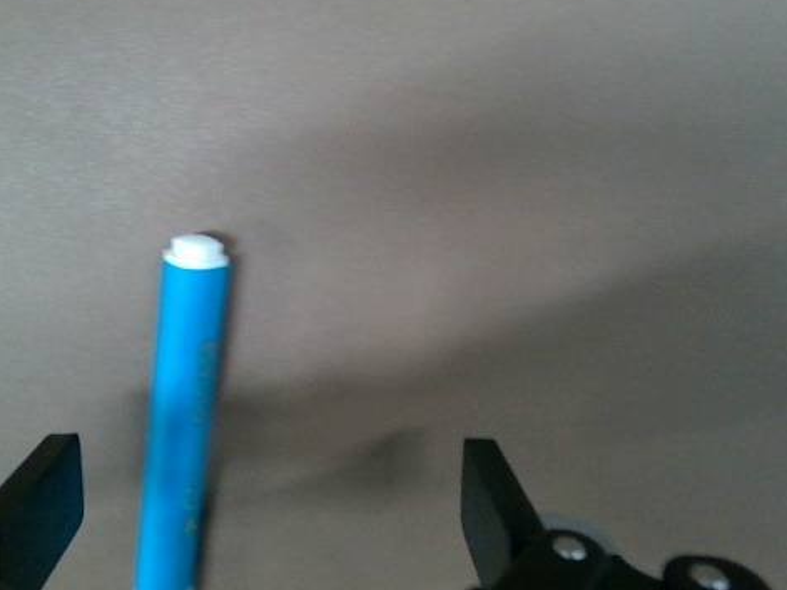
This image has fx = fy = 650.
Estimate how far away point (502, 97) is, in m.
0.158
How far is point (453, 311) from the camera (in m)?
0.166
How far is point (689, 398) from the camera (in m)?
0.164
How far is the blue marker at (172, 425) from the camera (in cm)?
17.5
